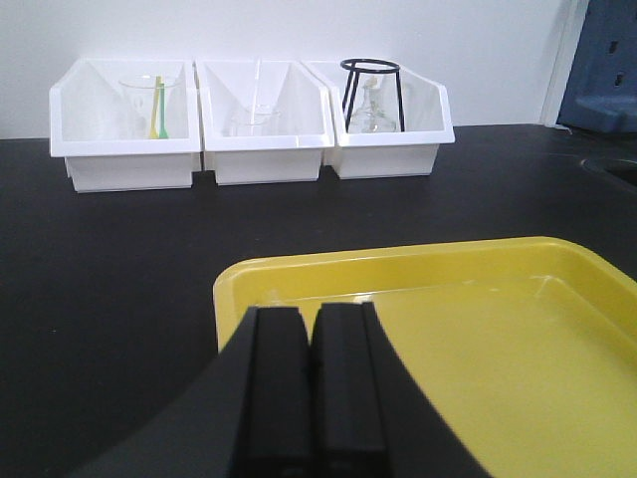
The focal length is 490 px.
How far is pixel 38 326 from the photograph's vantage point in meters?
0.373

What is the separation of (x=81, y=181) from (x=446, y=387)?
45.4 centimetres

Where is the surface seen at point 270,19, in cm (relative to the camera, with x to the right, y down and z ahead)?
(-5.9, -30.1, 74.2)

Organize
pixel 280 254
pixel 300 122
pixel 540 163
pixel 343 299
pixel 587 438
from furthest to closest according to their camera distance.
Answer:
pixel 540 163, pixel 300 122, pixel 280 254, pixel 343 299, pixel 587 438

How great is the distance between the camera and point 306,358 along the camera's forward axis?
0.311 ft

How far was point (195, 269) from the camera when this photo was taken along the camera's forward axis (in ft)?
1.478

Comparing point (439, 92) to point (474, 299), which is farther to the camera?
point (439, 92)

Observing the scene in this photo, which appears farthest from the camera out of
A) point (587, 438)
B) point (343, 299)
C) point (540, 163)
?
point (540, 163)

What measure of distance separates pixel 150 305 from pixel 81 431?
121 mm

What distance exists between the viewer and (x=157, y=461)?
0.207ft

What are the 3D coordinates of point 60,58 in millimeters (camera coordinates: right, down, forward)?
(-353, -227, 697)

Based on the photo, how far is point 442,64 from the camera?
84.2 cm

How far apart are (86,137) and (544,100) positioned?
0.792 meters

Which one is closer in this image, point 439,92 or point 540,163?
point 439,92

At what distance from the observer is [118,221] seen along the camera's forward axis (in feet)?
1.717

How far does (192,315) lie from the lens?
0.391 m

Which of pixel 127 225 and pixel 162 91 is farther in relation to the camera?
pixel 162 91

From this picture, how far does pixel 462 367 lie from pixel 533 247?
0.159 meters

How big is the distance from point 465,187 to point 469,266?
0.769 ft

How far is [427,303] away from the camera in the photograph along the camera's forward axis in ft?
1.374

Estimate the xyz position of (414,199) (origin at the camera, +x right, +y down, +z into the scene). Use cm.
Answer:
(13.1, -2.3, 61.0)

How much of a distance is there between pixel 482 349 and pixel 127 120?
0.536 m

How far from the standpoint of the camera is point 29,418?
0.985 feet
